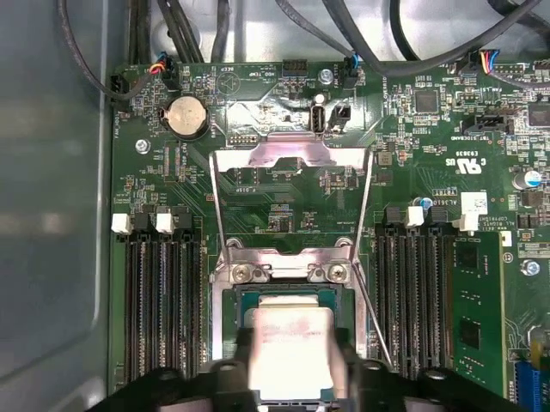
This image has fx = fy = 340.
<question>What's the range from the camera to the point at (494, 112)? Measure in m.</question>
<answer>It's about 0.173 m away.</answer>
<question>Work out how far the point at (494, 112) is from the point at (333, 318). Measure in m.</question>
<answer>Just about 0.133 m.</answer>
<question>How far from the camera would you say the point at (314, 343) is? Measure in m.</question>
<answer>Close to 0.157 m.</answer>
